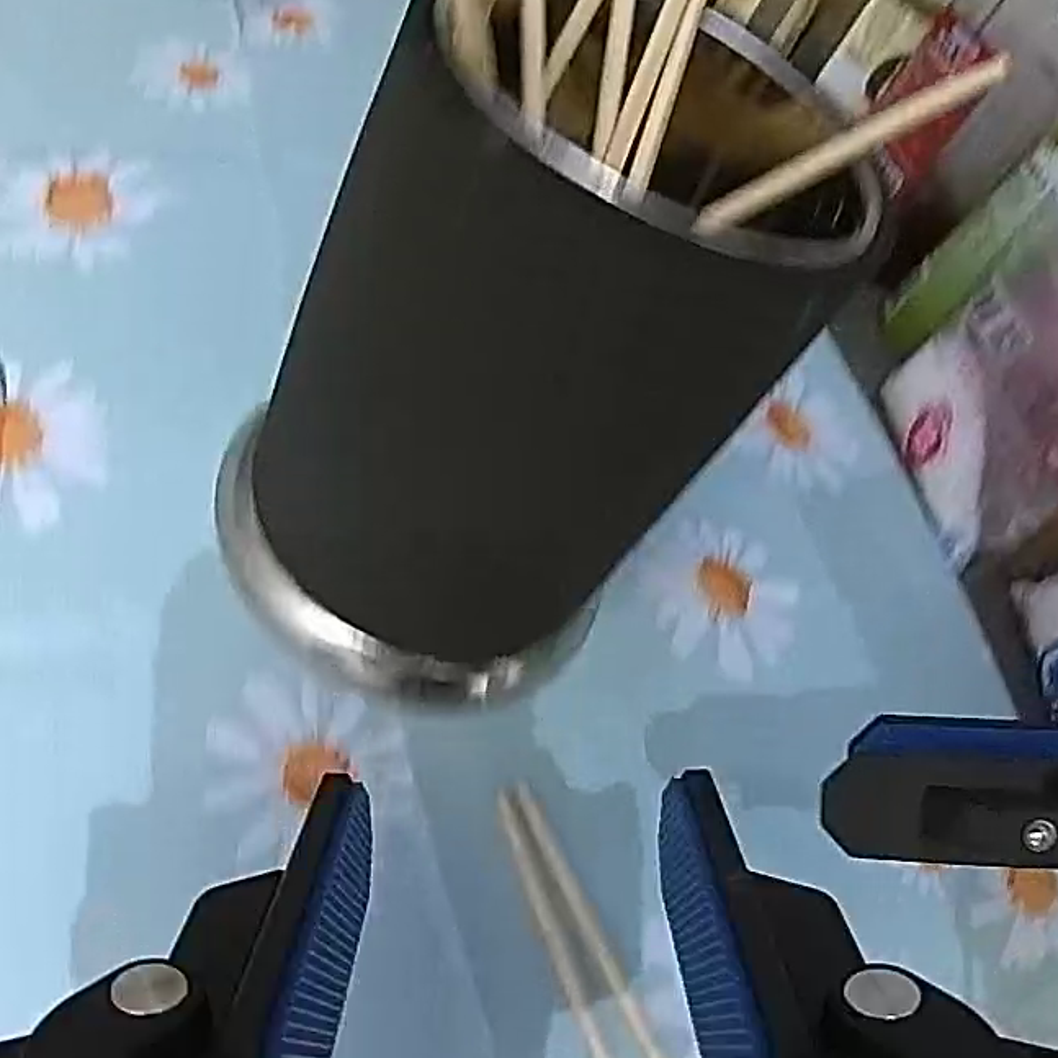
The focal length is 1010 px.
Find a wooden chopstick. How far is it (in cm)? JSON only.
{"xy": [530, 811], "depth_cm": 26.9}
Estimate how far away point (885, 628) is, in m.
0.361
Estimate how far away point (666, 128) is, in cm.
23.1
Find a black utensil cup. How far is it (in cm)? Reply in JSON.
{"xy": [520, 354], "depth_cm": 18.0}
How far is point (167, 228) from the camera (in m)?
0.330
